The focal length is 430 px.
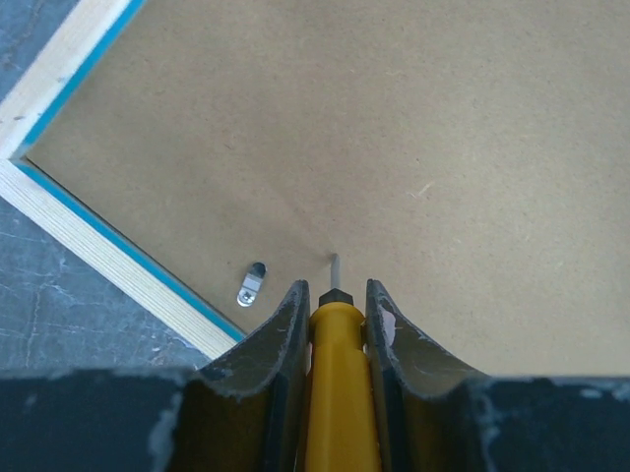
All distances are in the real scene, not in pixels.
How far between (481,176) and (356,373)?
14.5 centimetres

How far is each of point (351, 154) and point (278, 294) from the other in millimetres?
73

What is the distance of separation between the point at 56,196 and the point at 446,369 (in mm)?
181

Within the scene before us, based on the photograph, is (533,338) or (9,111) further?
(533,338)

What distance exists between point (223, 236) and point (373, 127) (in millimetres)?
84

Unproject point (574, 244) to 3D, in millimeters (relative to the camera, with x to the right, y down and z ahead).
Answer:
(124, 4, 194)

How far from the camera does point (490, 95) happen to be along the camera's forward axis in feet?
0.60

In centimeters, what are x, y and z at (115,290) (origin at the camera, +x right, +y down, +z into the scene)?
(-9.7, 2.7, 21.4)

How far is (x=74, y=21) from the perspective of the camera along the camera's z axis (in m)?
0.18

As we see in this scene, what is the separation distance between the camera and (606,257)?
0.19 meters

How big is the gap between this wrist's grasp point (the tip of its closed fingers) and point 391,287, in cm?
5.8

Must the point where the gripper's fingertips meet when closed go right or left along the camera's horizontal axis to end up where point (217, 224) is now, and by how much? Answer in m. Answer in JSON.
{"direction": "left", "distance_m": 0.053}

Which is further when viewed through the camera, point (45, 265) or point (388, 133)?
point (45, 265)

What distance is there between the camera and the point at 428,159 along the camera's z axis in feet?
0.62

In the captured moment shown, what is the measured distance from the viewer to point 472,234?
194 millimetres

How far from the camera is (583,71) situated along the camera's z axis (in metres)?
0.18

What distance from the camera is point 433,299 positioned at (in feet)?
0.66

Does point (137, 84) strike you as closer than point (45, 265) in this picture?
Yes

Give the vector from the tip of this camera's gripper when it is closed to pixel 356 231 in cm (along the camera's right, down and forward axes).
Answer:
(1.1, -2.1, 4.7)

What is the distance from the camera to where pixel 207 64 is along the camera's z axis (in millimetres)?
186

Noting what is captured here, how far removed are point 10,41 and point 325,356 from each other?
0.20 metres

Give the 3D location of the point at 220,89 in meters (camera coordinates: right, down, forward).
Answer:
(-0.040, -0.063, 0.187)

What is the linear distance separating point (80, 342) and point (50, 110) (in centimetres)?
11.1

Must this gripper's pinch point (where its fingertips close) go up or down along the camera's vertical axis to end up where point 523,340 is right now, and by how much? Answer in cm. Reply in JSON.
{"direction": "down", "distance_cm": 3.3}

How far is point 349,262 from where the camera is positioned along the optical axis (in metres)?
0.20
